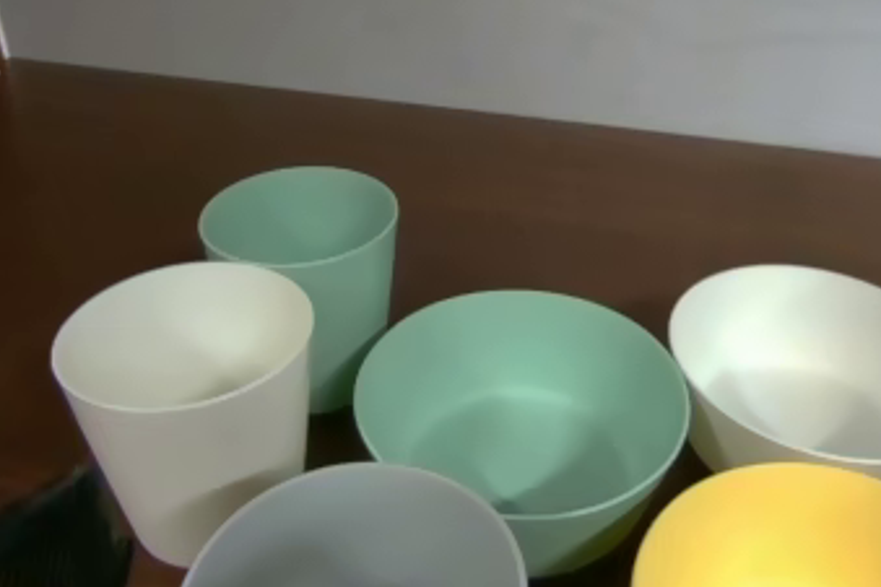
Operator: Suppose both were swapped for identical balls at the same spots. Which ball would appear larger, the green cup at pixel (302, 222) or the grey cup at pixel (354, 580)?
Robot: the grey cup
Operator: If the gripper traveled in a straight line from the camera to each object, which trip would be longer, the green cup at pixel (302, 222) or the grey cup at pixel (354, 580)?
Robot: the green cup
